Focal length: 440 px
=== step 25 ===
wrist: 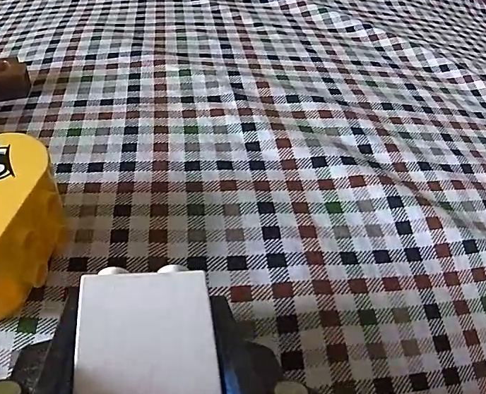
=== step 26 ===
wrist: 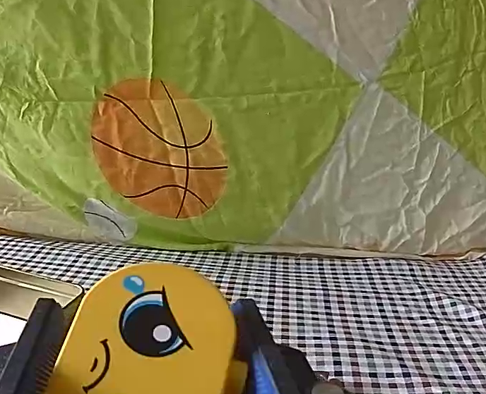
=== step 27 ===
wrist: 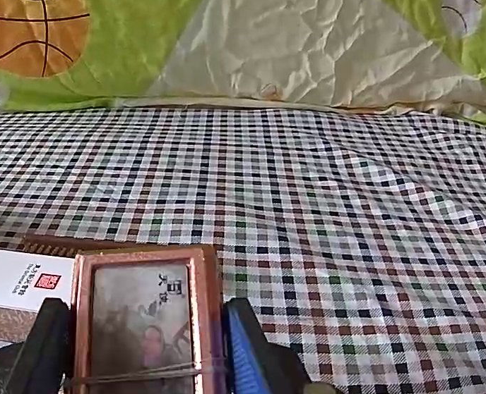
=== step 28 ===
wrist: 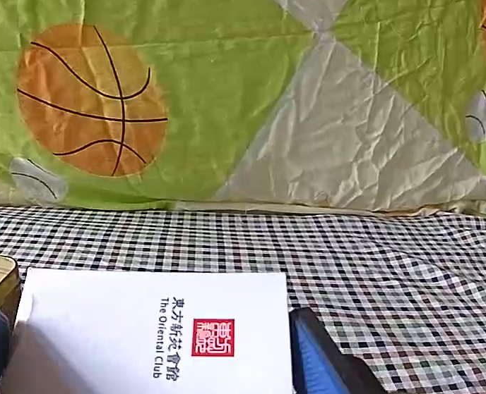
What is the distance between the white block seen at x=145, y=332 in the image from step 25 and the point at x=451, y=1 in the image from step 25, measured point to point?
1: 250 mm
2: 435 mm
2: 435 mm

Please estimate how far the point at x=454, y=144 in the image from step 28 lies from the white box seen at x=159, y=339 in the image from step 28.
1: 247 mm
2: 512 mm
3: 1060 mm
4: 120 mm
2: 512 mm

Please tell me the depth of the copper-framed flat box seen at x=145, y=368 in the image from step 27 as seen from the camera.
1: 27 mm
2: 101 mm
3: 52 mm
2: 101 mm

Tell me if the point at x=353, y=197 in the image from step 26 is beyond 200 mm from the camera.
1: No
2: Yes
2: Yes

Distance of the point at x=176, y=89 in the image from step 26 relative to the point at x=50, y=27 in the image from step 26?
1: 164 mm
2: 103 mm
1: 164 mm

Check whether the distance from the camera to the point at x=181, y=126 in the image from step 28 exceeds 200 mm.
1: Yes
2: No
1: Yes

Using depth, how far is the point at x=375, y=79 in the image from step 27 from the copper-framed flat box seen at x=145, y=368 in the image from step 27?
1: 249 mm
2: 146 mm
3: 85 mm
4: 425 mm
4: 425 mm

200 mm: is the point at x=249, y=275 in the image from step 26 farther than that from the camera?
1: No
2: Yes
2: Yes

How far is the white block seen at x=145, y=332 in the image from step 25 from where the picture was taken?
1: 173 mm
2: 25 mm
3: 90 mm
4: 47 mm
3: 90 mm

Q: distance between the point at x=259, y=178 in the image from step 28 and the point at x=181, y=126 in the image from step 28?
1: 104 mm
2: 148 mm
1: 104 mm

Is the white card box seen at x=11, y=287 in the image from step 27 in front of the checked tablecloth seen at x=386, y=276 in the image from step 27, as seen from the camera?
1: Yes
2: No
1: Yes

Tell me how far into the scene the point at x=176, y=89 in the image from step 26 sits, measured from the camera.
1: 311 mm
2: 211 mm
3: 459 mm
3: 459 mm

